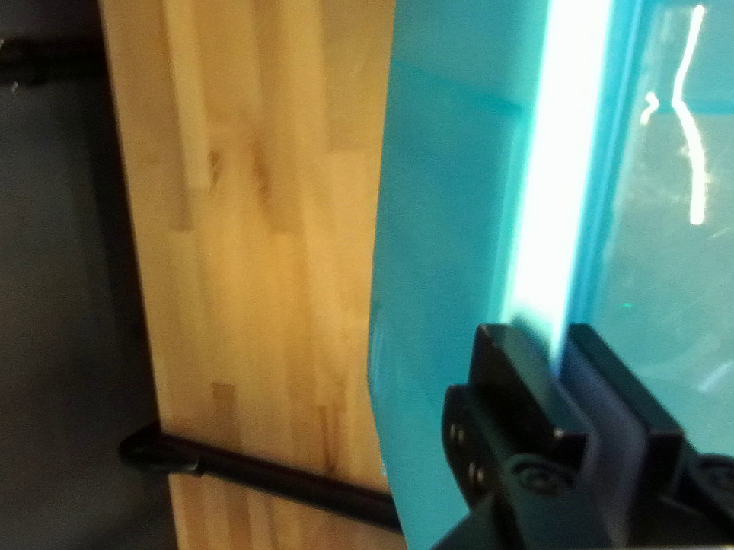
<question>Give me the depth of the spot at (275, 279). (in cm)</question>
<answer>roughly 63.9 centimetres</answer>
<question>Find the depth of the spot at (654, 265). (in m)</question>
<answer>roughly 0.192 metres</answer>
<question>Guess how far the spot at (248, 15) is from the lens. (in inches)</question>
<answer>roughly 23.3 inches</answer>
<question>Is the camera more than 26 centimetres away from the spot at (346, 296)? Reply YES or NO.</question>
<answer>YES</answer>
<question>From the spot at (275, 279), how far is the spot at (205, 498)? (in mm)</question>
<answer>roughly 253 millimetres</answer>
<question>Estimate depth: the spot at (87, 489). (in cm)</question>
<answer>roughly 84.9 centimetres</answer>
